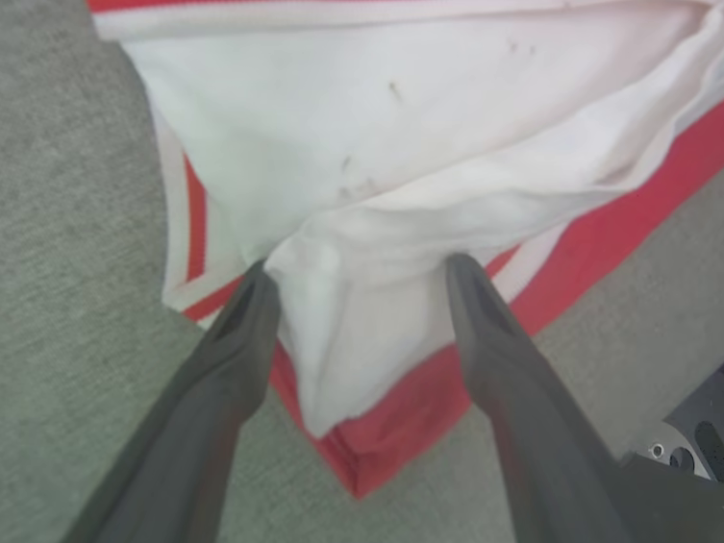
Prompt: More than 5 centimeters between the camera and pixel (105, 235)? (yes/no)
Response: yes

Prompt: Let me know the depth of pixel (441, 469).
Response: 12.6 centimeters

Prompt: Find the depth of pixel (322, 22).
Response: 10.5 centimeters

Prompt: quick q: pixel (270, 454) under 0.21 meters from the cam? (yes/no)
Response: yes

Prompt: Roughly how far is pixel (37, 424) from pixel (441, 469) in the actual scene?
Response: 9.4 centimeters

